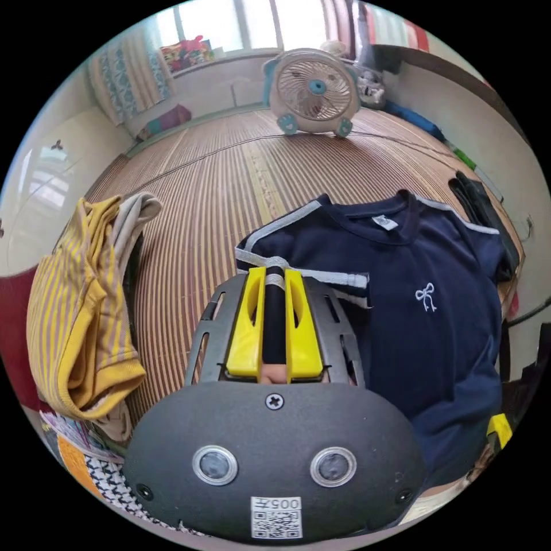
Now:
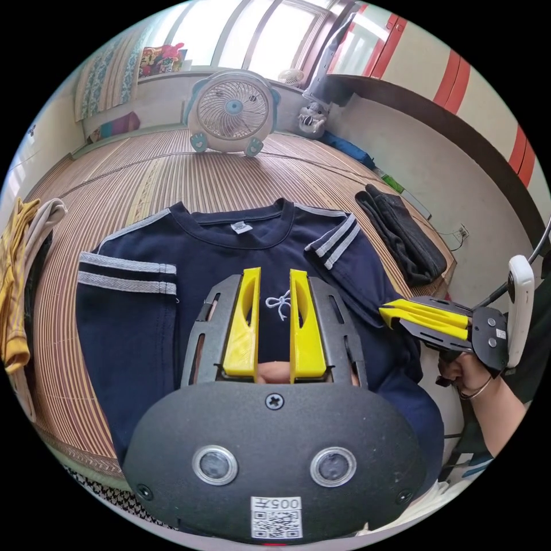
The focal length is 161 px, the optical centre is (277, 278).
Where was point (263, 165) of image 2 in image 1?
[358, 146]
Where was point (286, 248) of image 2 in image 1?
[421, 244]
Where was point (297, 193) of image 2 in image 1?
[403, 178]
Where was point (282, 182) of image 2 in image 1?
[386, 166]
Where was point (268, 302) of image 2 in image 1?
[417, 295]
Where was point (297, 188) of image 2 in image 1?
[401, 173]
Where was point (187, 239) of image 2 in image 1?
[344, 234]
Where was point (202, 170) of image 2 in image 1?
[308, 154]
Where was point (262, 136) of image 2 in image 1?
[350, 116]
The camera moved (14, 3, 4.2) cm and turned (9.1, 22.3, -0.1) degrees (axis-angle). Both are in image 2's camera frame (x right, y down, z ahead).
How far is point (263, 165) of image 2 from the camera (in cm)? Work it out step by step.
In image 1: (358, 146)
Lens distortion: too large to triangulate
Depth by eye ≈ 46.2 cm
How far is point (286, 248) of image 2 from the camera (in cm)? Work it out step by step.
In image 1: (421, 244)
Lens distortion: too large to triangulate
Depth by eye ≈ 26.8 cm
